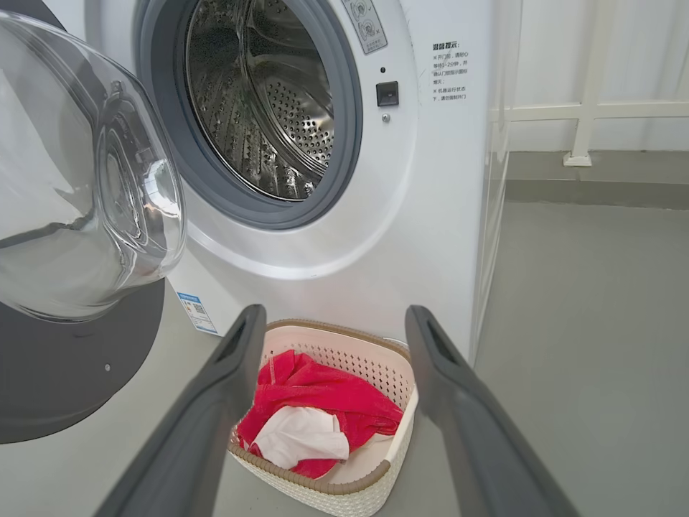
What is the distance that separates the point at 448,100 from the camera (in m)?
0.337

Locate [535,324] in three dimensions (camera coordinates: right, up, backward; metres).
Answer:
(0.373, -0.130, -0.703)

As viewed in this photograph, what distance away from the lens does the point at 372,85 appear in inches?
14.83

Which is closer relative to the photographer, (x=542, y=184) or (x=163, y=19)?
(x=163, y=19)

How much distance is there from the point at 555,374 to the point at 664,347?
202 millimetres

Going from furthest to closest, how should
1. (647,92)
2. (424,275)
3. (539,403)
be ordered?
(647,92)
(539,403)
(424,275)

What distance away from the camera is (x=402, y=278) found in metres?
0.466

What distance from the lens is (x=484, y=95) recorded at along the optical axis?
0.326 m

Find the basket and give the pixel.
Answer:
(395, 430)

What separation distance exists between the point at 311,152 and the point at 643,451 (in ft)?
2.538

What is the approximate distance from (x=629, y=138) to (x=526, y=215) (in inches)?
18.10

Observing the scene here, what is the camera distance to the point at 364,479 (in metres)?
0.357

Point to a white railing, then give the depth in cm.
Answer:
[583,108], 107.6 cm

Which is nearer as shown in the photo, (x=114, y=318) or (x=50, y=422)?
(x=50, y=422)

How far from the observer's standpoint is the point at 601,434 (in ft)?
1.640

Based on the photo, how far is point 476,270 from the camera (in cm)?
42.5

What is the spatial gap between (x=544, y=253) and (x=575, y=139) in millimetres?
461

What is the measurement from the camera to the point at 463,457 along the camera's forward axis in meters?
0.066

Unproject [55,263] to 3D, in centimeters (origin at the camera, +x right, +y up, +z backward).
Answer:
(-23.9, -0.3, -27.7)
